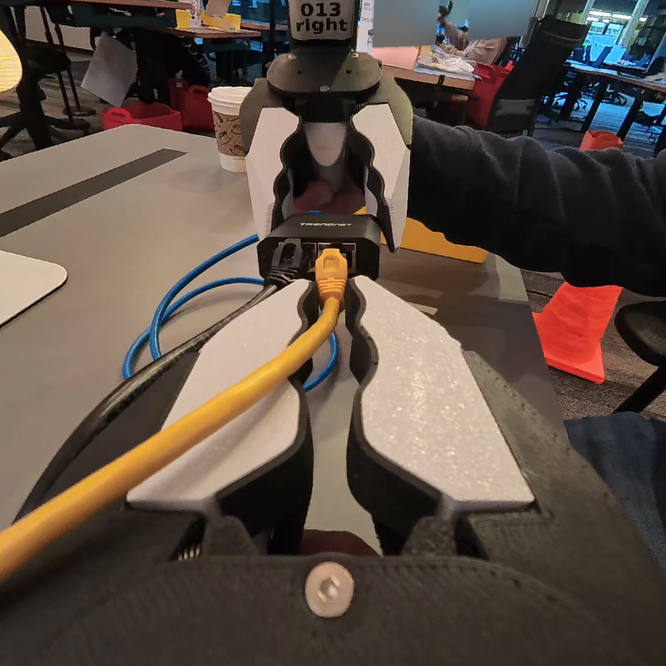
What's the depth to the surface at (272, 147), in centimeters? 21.5 centimeters
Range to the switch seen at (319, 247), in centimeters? 16.1 centimeters
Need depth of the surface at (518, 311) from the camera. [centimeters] 42.6 centimeters
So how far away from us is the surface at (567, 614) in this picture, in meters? 0.049 meters
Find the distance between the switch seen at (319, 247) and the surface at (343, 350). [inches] 7.5 inches
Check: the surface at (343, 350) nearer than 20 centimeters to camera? nope
